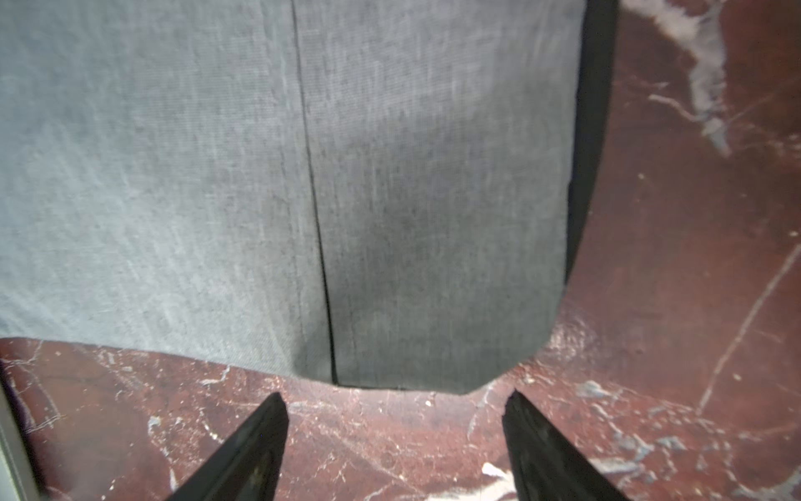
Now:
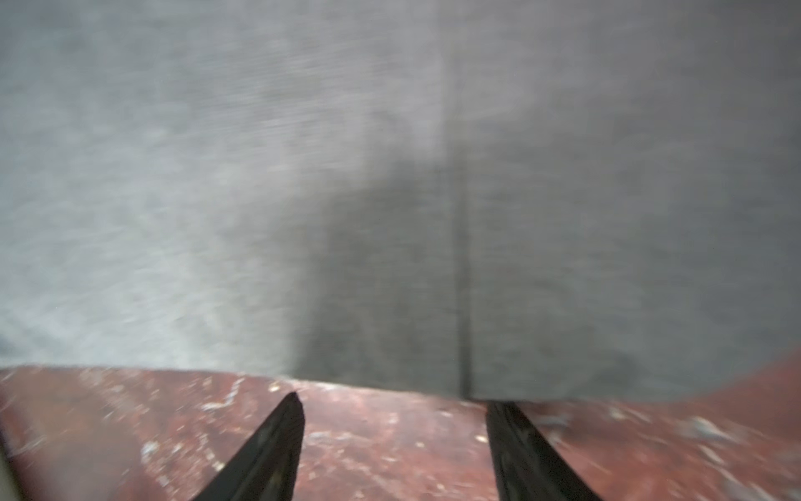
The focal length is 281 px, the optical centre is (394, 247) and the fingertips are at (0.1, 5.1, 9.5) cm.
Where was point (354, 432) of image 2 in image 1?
[327, 401]
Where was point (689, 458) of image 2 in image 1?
[586, 414]
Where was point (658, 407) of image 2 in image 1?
[560, 372]
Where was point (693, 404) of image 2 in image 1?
[584, 370]
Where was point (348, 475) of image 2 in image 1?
[322, 439]
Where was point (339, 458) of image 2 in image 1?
[315, 424]
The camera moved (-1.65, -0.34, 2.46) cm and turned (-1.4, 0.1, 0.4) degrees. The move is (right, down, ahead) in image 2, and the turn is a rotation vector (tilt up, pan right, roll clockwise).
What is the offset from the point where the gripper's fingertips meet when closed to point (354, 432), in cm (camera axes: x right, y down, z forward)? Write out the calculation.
Same point in image 1: (327, 401)
Lens distortion: small
With the camera's turn undone = (327, 401) rotated by (1.4, -0.1, -0.4) degrees = (328, 393)
Shift in y = 393 - 432 = -39 px
Pixels from centre = 393 - 247 = 146 px
Depth = (focal length · move down - pixels from centre · move ahead) / shift = (281 · (-0.34) - 146 · 2.46) / (-39) = (-95.54 - 359.16) / (-39) = -454.7 / (-39) = 11.7 cm
Right of the camera ≈ -1.6 cm
Down from the camera ≈ 7.2 cm
Offset = (right, down, depth) - fingertips = (-1.6, 7.2, 11.7) - (0.1, 5.1, 9.5) = (-1.7, 2.1, 2.2) cm
If I closed now, would that point be between the fingertips? no
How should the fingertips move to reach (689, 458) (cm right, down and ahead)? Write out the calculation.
Same point in image 1: (586, 414)
Lens distortion: small
With the camera's turn undone = (586, 414) rotated by (1.4, -0.1, -0.4) degrees = (584, 403)
Shift in x = 584 - 689 = -105 px
Pixels from centre = 584 - 394 = 190 px
Depth = (focal length · move right - pixels from centre · move ahead) / shift = (281 · (-1.65) - 190 · 2.46) / (-105) = (-463.65 - 467.4) / (-105) = -931.05 / (-105) = 8.9 cm
Right of the camera ≈ 9.4 cm
Down from the camera ≈ 6.2 cm
Offset = (right, down, depth) - fingertips = (9.4, 6.2, 8.9) - (0.1, 5.1, 9.5) = (9.3, 1.1, -0.6) cm
If I closed now, would that point be between the fingertips? no
